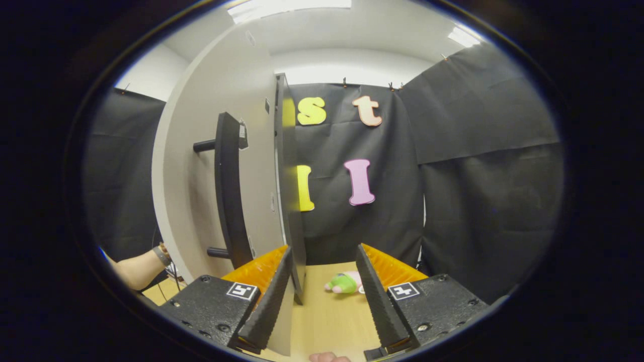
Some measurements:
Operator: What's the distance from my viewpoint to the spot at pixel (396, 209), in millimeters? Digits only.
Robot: 926
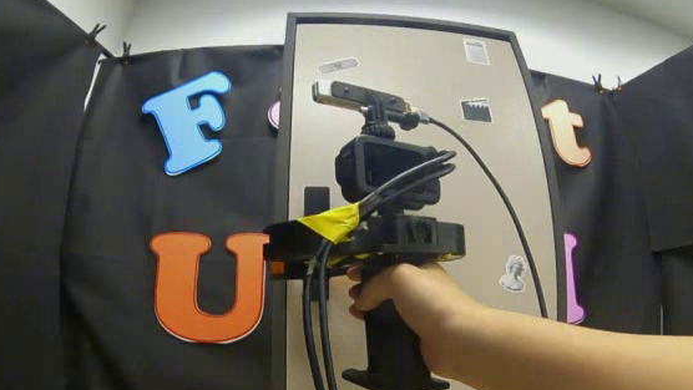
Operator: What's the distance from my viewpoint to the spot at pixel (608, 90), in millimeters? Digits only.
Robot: 1269
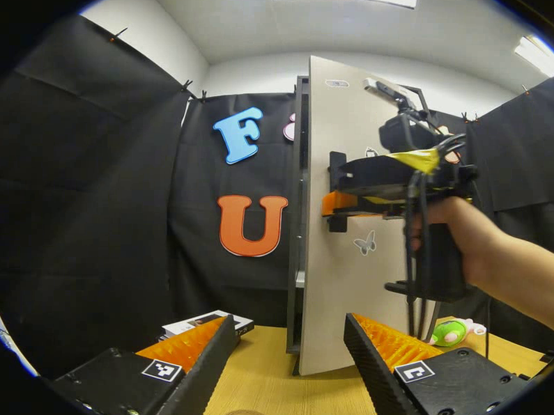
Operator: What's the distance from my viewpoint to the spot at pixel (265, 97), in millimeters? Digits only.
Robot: 1146
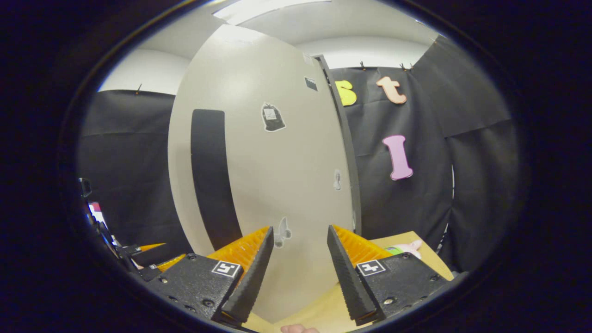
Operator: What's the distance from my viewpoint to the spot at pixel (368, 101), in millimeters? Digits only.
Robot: 802
